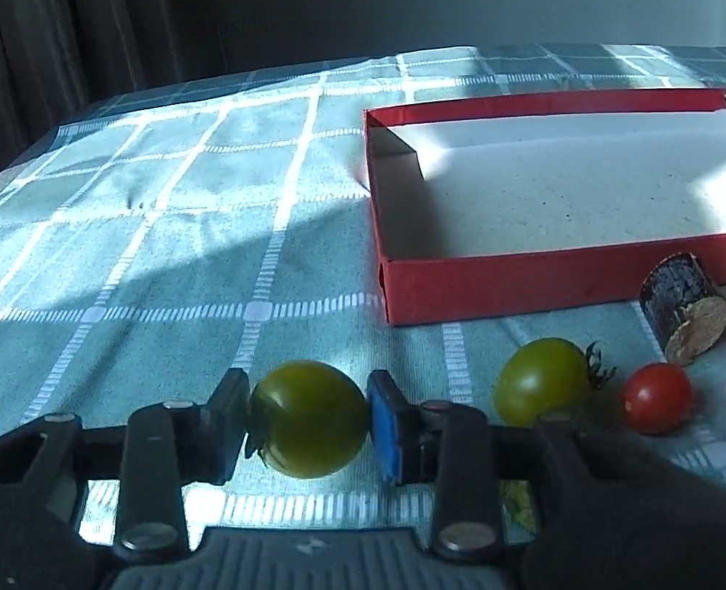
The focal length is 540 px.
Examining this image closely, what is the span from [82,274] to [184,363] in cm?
11.6

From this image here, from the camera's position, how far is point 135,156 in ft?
1.442

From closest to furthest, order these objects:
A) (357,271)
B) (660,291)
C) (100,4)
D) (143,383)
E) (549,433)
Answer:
(549,433)
(660,291)
(143,383)
(357,271)
(100,4)

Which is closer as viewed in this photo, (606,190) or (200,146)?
(606,190)

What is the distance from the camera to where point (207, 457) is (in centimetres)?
10.1

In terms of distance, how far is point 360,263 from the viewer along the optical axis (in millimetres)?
276

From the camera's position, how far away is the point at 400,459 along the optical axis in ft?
0.347

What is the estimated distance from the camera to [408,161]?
14.36 inches

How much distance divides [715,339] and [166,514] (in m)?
0.221

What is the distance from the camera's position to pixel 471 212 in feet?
0.996

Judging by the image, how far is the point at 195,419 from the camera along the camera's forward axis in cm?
10.4

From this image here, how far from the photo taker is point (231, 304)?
0.855 ft

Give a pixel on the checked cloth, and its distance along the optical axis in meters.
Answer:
[105,254], 0.308 meters

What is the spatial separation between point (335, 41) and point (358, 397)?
1208 millimetres

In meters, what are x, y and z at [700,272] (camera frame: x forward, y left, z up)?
(0.194, -0.140, 0.006)

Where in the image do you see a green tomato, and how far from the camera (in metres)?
[309,418], 0.137 metres

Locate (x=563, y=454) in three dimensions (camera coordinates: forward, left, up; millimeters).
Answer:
(85, -34, -27)

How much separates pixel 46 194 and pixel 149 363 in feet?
0.862
